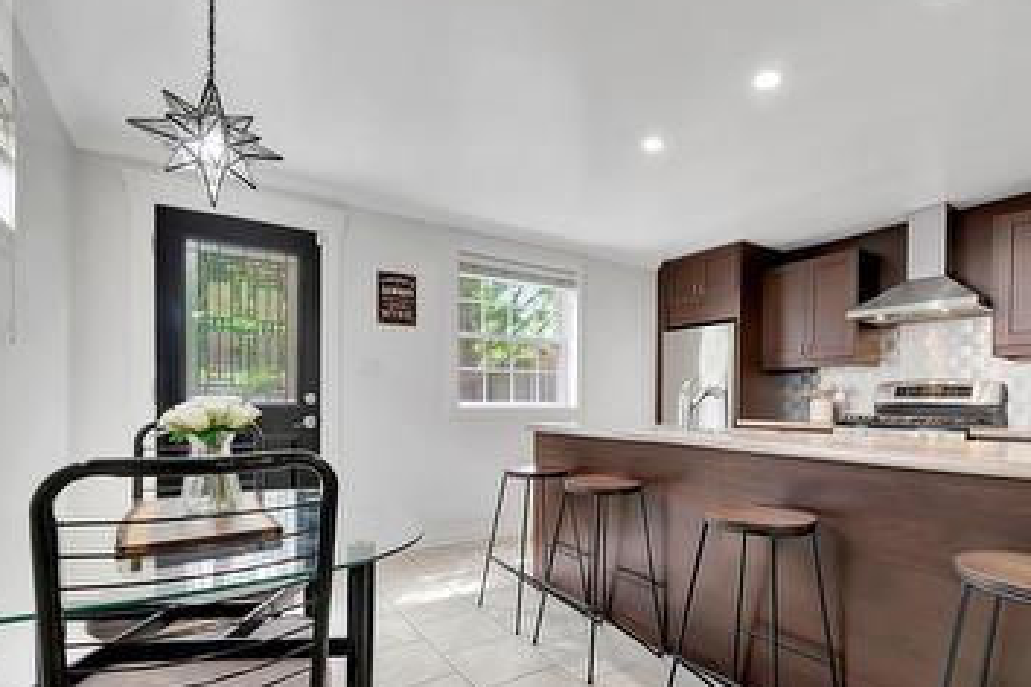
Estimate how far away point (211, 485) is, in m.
1.535
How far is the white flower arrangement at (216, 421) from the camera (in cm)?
149.7
